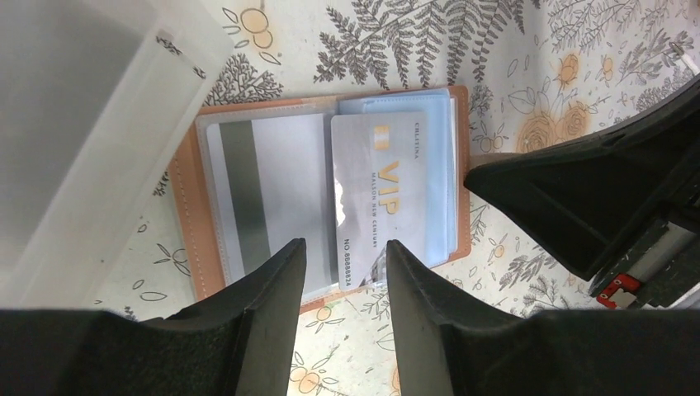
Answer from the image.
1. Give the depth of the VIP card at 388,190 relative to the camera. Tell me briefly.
17.7 centimeters or so.
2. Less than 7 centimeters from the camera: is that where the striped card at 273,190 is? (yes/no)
No.
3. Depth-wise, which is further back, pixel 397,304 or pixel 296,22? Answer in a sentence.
Pixel 296,22 is the farther one.
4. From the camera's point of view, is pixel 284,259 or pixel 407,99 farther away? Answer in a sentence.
It's pixel 407,99.
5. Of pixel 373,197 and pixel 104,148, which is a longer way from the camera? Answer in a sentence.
Pixel 373,197 is further.
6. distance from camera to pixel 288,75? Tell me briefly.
Approximately 15.9 centimeters.
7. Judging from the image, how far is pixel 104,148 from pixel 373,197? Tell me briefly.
Close to 11.1 centimeters.
